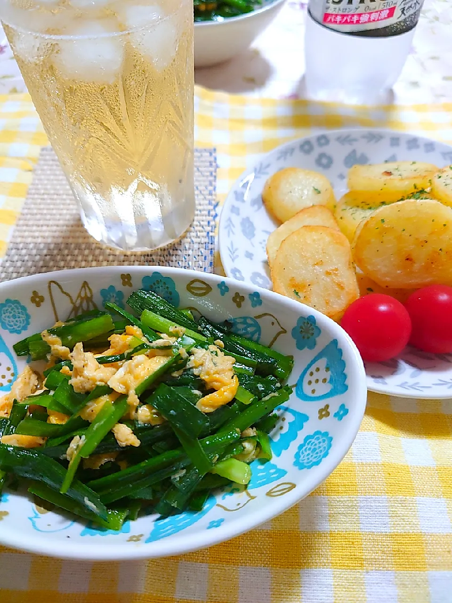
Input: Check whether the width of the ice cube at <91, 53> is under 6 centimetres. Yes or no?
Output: yes
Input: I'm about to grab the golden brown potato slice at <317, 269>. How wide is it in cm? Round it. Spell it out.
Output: four centimetres
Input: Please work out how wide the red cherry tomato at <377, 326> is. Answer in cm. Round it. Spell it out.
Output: three centimetres
